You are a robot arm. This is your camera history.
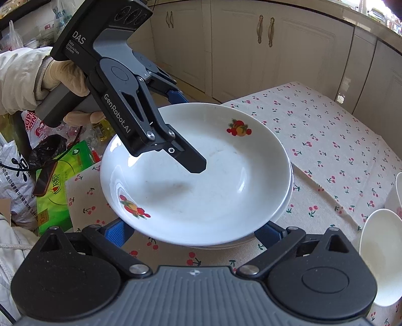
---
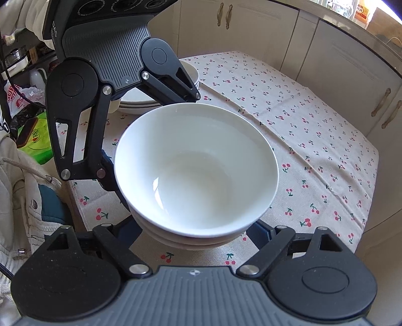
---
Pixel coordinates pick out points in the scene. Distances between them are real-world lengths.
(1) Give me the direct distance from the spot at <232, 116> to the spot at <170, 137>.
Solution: Approx. 2.1 inches.
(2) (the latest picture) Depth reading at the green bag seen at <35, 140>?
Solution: Approx. 20.4 inches.
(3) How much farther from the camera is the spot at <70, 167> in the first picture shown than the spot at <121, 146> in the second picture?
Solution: 17.6 inches.
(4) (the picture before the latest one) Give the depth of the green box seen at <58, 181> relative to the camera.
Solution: Approx. 20.7 inches.
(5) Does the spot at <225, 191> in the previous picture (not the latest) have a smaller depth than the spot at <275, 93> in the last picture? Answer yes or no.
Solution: Yes.
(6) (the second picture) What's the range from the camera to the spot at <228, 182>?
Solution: Approx. 5.7 inches.
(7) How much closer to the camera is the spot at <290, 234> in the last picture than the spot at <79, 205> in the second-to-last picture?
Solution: 5.3 inches.
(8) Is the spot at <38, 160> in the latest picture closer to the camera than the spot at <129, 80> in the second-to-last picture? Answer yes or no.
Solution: No.
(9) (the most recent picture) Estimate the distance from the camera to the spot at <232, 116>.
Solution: Approx. 5.6 inches.
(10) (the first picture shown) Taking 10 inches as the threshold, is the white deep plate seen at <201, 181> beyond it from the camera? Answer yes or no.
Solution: No.
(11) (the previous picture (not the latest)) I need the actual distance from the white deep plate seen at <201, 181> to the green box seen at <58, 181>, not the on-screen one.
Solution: Approx. 23.7 inches.
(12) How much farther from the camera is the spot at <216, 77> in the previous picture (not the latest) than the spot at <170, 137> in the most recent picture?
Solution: 35.2 inches.
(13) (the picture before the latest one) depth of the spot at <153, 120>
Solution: Approx. 5.3 inches.
